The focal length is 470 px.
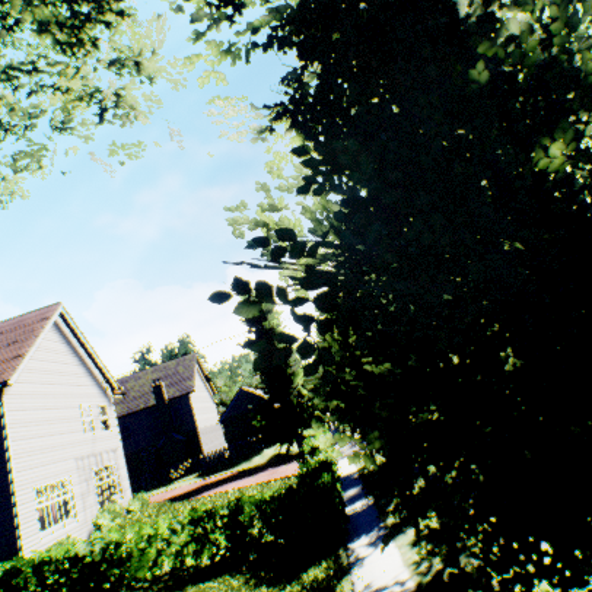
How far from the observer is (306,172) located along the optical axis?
391 centimetres

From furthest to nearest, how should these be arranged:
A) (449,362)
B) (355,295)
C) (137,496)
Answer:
(137,496), (355,295), (449,362)

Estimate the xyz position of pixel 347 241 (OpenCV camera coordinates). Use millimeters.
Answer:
(277, -301, 2428)

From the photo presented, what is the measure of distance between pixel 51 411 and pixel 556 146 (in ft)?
81.5

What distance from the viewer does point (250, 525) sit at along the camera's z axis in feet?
47.0

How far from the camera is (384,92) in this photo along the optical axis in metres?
3.12

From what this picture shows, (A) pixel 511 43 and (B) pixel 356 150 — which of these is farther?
(A) pixel 511 43

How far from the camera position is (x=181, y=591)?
42.2 feet

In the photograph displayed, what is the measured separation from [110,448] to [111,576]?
12999mm

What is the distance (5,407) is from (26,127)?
39.2 ft

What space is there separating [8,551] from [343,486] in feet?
41.6

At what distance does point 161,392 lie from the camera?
153 ft

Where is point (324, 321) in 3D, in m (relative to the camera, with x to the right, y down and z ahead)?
(0.15, 0.11, 2.41)

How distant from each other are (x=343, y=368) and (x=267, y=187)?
163cm

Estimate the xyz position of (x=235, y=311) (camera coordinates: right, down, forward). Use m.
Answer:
(-0.29, 0.06, 2.27)

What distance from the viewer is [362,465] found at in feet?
78.4

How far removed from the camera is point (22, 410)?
20.5 metres

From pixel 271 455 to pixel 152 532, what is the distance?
1079 inches

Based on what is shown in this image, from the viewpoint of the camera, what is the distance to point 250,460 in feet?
136

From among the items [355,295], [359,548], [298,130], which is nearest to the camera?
[355,295]

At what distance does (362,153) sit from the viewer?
2.63 metres

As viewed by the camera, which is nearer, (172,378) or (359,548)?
(359,548)

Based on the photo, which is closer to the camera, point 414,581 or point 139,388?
point 414,581
